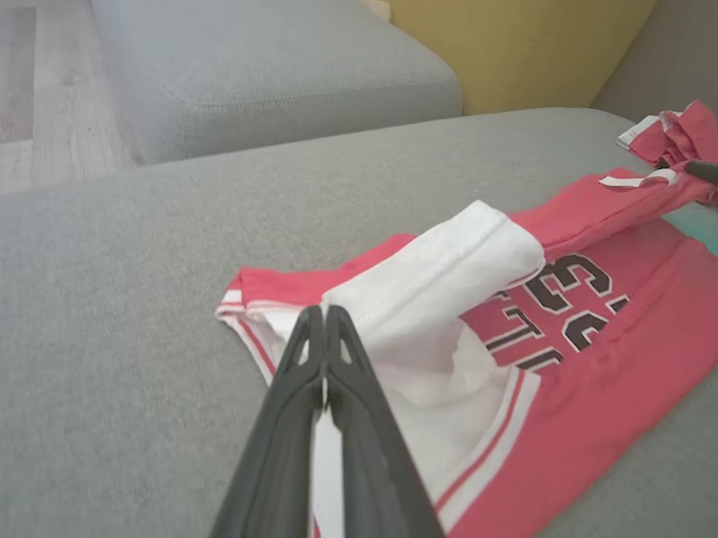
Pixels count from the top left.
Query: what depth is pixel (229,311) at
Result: around 0.210 metres
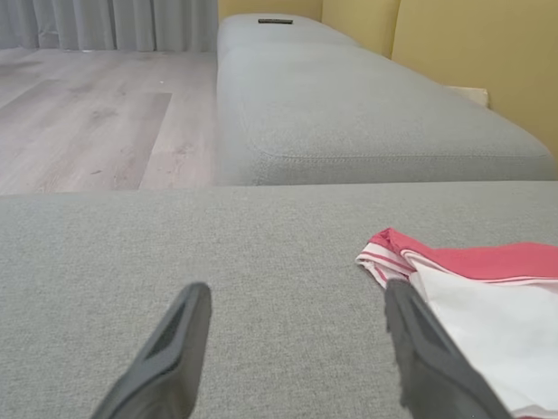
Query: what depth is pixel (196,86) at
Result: around 2.584 metres
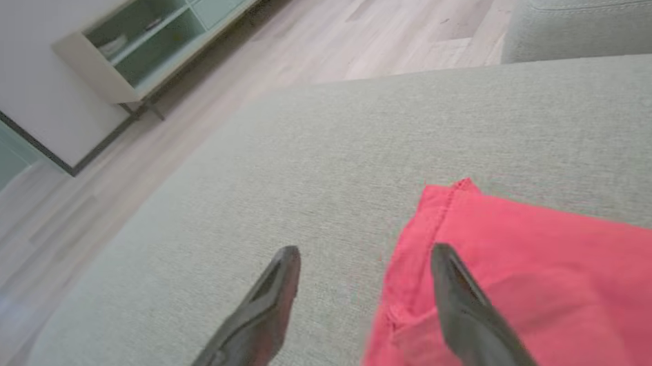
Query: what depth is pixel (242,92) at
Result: around 1.707 metres
